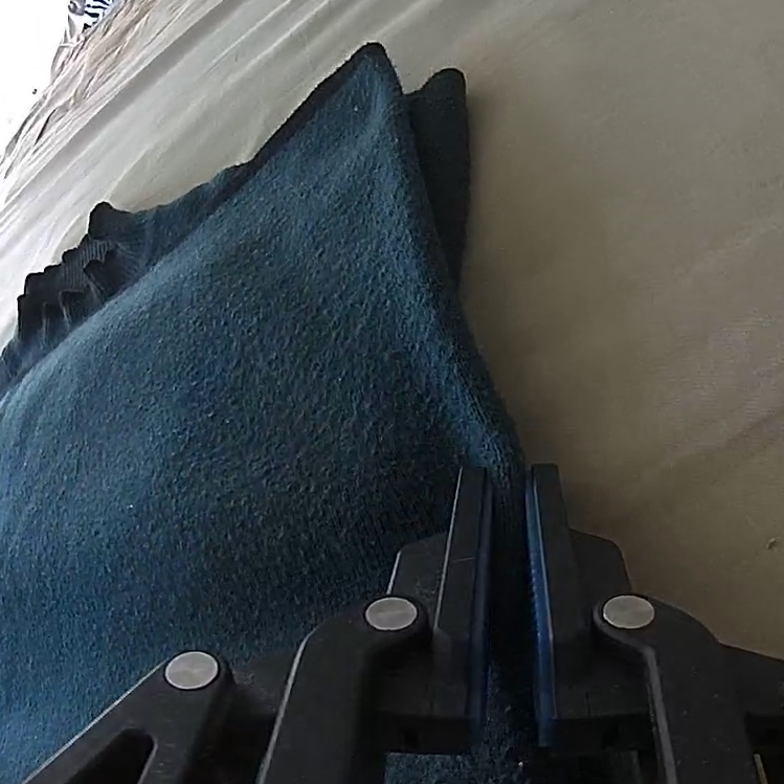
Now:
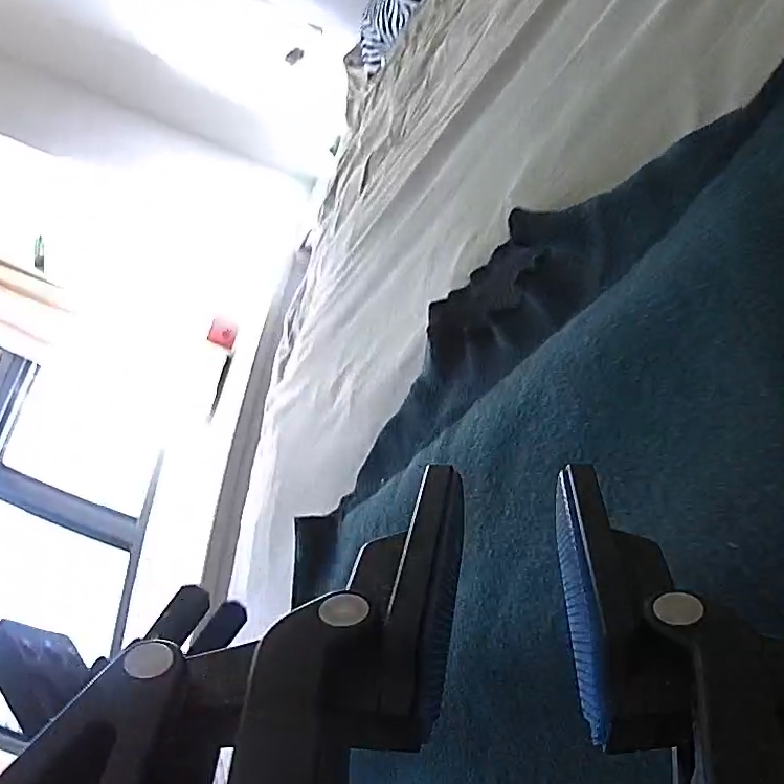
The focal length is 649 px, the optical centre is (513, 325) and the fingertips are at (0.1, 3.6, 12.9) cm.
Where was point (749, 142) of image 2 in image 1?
[250, 182]
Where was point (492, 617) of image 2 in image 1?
[6, 550]
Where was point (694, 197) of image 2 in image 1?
[201, 222]
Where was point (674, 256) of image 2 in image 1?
[166, 270]
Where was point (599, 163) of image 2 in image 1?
[178, 174]
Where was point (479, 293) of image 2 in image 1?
[64, 273]
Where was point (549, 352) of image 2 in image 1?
[78, 334]
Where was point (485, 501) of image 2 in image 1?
[14, 453]
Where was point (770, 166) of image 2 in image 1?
[252, 206]
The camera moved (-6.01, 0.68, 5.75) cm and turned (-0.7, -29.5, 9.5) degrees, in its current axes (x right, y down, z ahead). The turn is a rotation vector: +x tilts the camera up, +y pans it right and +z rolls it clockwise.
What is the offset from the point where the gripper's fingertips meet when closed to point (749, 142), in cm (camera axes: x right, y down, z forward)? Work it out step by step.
Match in image 1: (250, 182)
Lens distortion: too large to triangulate
Estimated depth ~ 23.0 cm
Right of the camera ~ 9.1 cm
Down from the camera ~ -7.0 cm
From the fingertips = (right, down, depth) - fingertips = (9.1, -7.0, 23.0) - (0.1, 3.6, 12.9) = (9.0, -10.6, 10.1) cm
Between the fingers? no
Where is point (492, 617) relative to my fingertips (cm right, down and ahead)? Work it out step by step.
Match in image 1: (6, 550)
Lens distortion: too large to triangulate
Estimated depth ~ 25.3 cm
Right of the camera ~ -0.9 cm
Down from the camera ~ 12.2 cm
From the fingertips = (right, down, depth) - fingertips = (-0.9, 12.2, 25.3) - (0.1, 3.6, 12.9) = (-1.0, 8.6, 12.4) cm
Between the fingers? no
